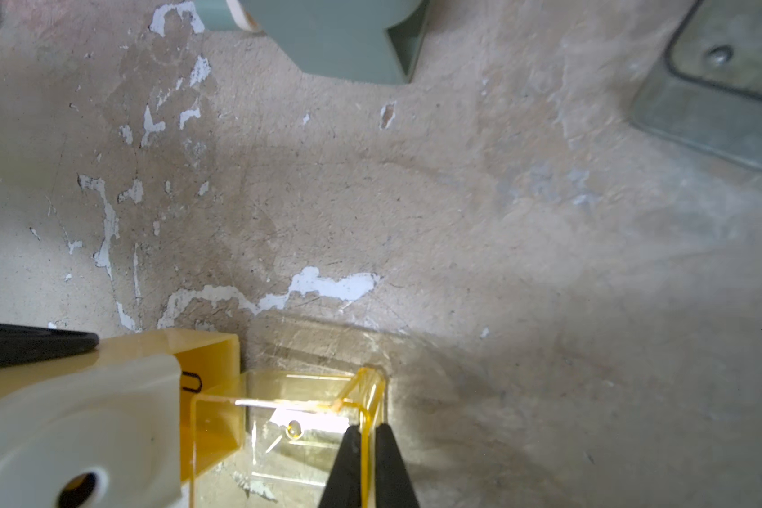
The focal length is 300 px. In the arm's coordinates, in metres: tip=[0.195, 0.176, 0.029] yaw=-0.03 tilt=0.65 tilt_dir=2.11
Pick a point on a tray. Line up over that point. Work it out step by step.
Tray: at (290, 420)
Where the gripper would land: (388, 415)
Gap right in the picture ≈ -0.043 m
Gap up in the picture ≈ -0.007 m
Picture right, in the arm's axes = (cos(yaw), sin(yaw)) = (cos(-0.03), sin(-0.03)) = (1.000, -0.030)
Picture up, in the arm's axes = (-sin(yaw), cos(yaw)) = (0.030, 1.000)
Move = gap right × picture right + gap up × picture up = -0.043 × (1.000, -0.030) + (-0.007) × (0.030, 1.000) = (-0.043, -0.006) m
Target = tip + move = (0.195, 0.176) + (-0.043, -0.006) = (0.152, 0.170) m
Length of the move = √((-0.043)² + (-0.006)²) = 0.043 m
Already lined up (within 0.02 m)? 0.043 ≥ 0.02, so no
